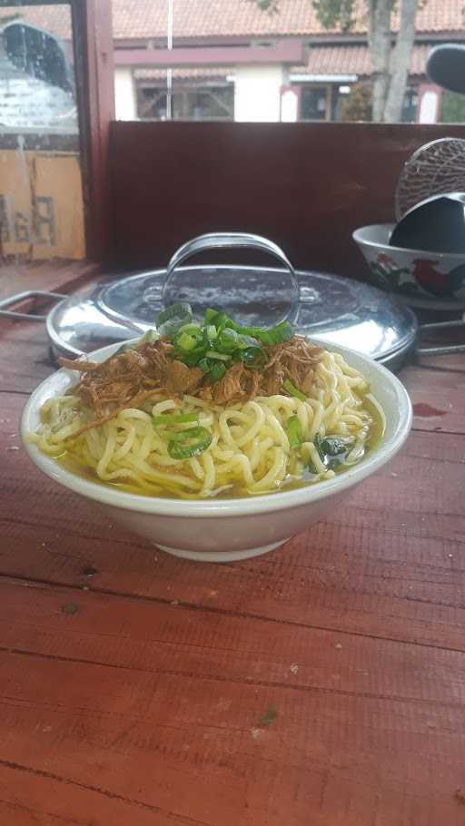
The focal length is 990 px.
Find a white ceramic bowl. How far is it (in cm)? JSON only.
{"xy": [239, 513], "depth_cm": 40.7}
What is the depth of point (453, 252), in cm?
75.9
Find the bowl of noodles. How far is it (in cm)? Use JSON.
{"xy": [217, 432], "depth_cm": 46.9}
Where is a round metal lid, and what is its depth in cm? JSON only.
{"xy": [241, 301], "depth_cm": 74.8}
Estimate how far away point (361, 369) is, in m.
0.538
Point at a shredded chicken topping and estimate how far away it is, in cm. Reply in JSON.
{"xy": [183, 379], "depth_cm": 47.2}
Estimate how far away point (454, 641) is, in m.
0.425
